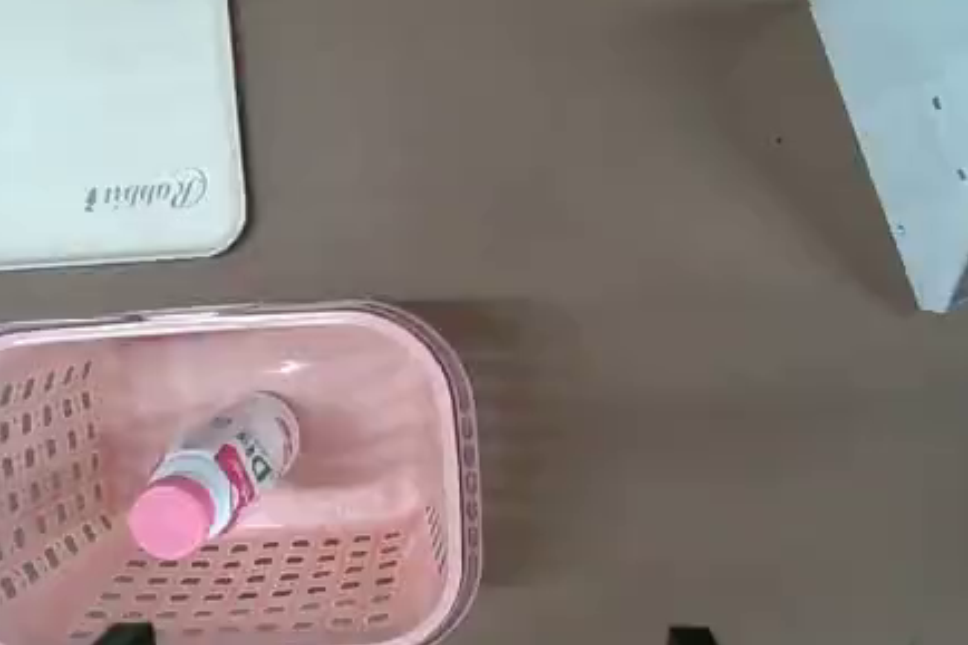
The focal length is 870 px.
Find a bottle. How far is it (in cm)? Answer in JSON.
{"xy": [208, 478], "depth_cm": 45.5}
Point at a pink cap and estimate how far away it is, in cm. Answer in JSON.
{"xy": [170, 518], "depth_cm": 43.2}
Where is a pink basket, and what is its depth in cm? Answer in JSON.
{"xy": [45, 422], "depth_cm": 55.5}
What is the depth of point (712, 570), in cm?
65.0
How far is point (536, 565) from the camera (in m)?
0.649
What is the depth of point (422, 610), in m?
0.488
